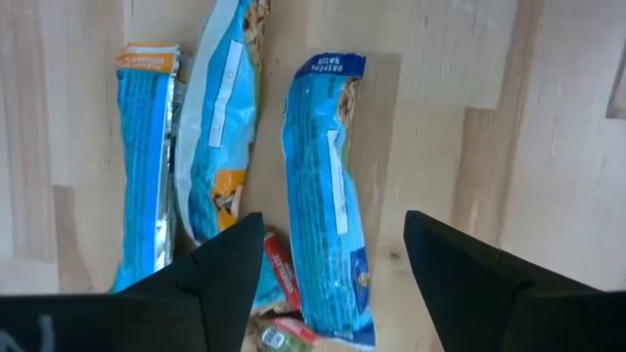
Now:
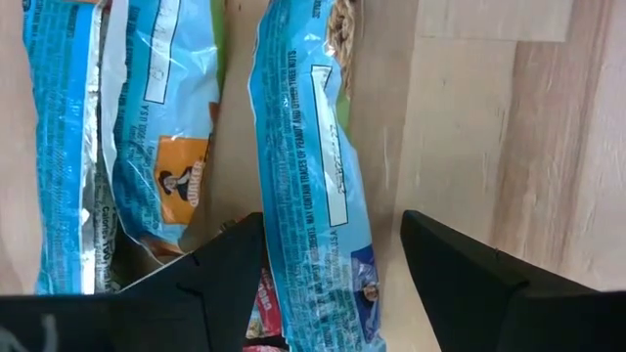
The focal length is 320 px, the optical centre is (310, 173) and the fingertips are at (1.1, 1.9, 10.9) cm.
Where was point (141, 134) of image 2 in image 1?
[204, 170]
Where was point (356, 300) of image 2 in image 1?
[353, 285]
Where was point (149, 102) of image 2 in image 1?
[210, 147]
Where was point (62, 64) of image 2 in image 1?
[146, 118]
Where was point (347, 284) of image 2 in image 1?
[347, 274]
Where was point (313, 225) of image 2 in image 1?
[325, 234]
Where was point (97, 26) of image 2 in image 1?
[171, 91]
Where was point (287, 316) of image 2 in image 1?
[304, 296]
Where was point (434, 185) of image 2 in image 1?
[409, 204]
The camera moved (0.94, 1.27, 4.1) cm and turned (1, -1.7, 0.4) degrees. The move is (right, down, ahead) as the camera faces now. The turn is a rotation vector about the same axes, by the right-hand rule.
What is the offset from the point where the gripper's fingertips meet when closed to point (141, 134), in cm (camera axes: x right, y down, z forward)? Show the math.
Same point in image 1: (204, 170)
Lens distortion: small
Without the rotation = (204, 170) rotated by (-1, 1.7, -0.4) degrees = (214, 176)
Disparity in x = 214 − 141 = 73 px
Pixels from centre = 214 − 310 = -96 px
Depth = (focal length × move right − pixels from centre × move ahead) / disparity = (320 × 0.94 − (-96) × 4.1) / 73 = (300.8 − (-393.6)) / 73 = 694.4 / 73 = 9.5 cm
Right of the camera = (x − centre x) × depth / focal length = (141 − 310) × 9.5 / 320 = -5.0 cm
Down from the camera = (y − centre y) × depth / focal length = (134 − 173) × 9.5 / 320 = -1.2 cm
From the fingertips = (right, down, depth) − fingertips = (-5.0, -1.2, 9.5) − (1.1, 1.9, 10.9) = (-6.1, -3.1, -1.4) cm
Between the fingers? no
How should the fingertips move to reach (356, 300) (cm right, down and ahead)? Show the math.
Same point in image 1: (353, 285)
Lens distortion: small
Without the rotation = (353, 285) rotated by (-1, 1.7, -0.4) degrees = (364, 291)
Disparity in y = 291 − 300 = -9 px, too small to triangulate
Depth ≈ 9.4 cm
Right of the camera = (x − centre x) × depth / focal length = (356 − 310) × 9.4 / 320 = 1.4 cm
Down from the camera = (y − centre y) × depth / focal length = (300 − 173) × 9.4 / 320 = 3.7 cm
From the fingertips = (right, down, depth) − fingertips = (1.4, 3.7, 9.4) − (1.1, 1.9, 10.9) = (0.3, 1.8, -1.5) cm
Between the fingers? maybe
